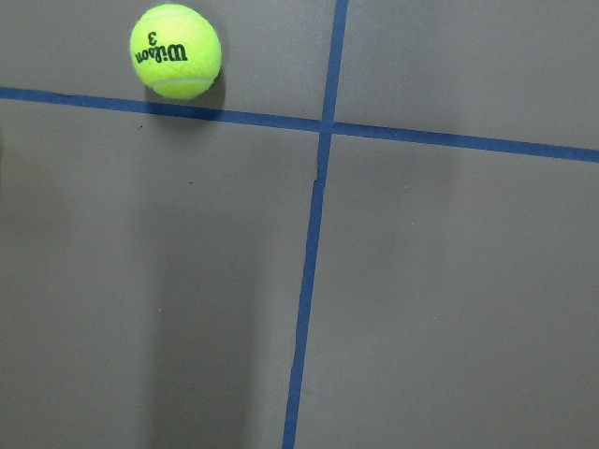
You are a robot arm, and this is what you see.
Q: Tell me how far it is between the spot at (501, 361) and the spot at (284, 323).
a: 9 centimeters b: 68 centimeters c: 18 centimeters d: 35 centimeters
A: c: 18 centimeters
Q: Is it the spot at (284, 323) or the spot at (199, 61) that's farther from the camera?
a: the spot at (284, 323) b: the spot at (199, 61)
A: a: the spot at (284, 323)
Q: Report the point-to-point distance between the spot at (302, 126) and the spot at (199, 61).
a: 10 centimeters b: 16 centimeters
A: a: 10 centimeters
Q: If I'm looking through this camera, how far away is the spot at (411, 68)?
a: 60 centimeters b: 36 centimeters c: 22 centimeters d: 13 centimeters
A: b: 36 centimeters
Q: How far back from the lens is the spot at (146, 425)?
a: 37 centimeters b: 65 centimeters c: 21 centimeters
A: a: 37 centimeters
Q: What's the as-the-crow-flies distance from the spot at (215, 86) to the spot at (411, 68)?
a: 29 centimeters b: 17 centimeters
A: b: 17 centimeters
